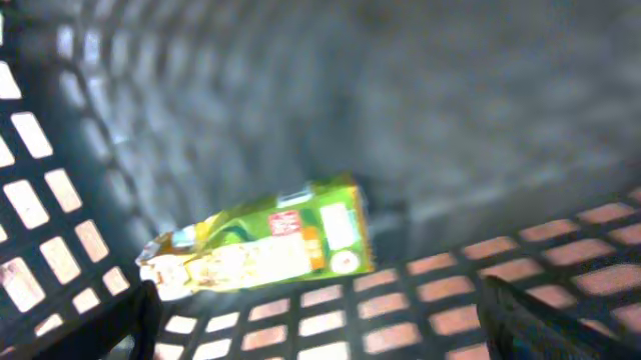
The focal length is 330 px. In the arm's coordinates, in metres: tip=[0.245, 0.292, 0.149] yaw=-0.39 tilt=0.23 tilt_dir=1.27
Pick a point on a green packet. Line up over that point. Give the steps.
Green packet: pixel (290, 238)
Going straight down, the gripper lands at: (323, 211)
Offset right in the image ≈ -0.017 m
Offset up in the image ≈ -0.014 m
Image right, in the arm's axes = (cos(yaw), sin(yaw)) = (cos(-0.39), sin(-0.39)) = (0.925, -0.380)
Image up, in the arm's axes = (-sin(yaw), cos(yaw)) = (0.380, 0.925)
Move = offset right · image right + offset up · image up = -0.017 · (0.925, -0.380) + (-0.014) · (0.380, 0.925) = (-0.021, -0.006) m
Goal = tip + move = (0.245, 0.292) + (-0.021, -0.006) = (0.224, 0.286) m
Length of the move = √((-0.021)² + (-0.006)²) = 0.022 m
Lined up before the move (within 0.02 m)? 0.022 ≥ 0.02, so no
